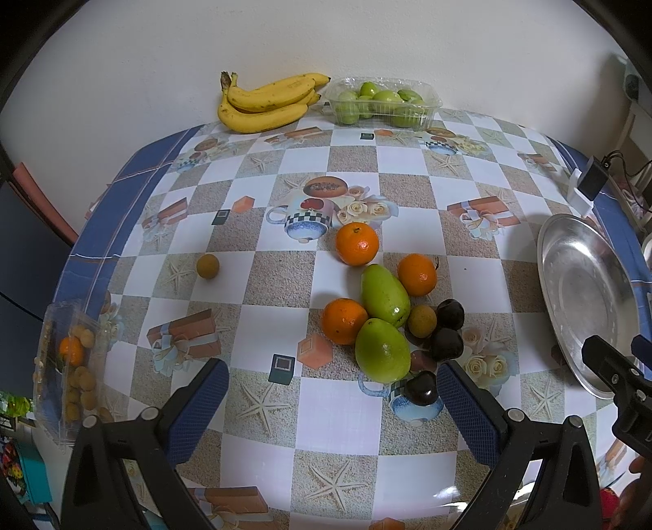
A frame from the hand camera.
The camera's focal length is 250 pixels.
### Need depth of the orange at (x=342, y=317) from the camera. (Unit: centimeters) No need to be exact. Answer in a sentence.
The orange at (x=342, y=317) has a depth from the camera of 18 centimeters.

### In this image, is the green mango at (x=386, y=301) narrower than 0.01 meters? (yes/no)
no

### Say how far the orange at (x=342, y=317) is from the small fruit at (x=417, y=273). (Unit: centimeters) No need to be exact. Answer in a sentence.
The segment joining the orange at (x=342, y=317) and the small fruit at (x=417, y=273) has a length of 7 centimeters.

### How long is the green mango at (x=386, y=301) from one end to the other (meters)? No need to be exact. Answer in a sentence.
Based on the photo, the length of the green mango at (x=386, y=301) is estimated at 0.05 meters.

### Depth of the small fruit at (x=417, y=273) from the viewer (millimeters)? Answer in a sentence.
Measured from the camera, the small fruit at (x=417, y=273) is 193 millimeters away.

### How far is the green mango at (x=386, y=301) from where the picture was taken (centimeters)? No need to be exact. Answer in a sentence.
The green mango at (x=386, y=301) is at a depth of 18 centimeters.

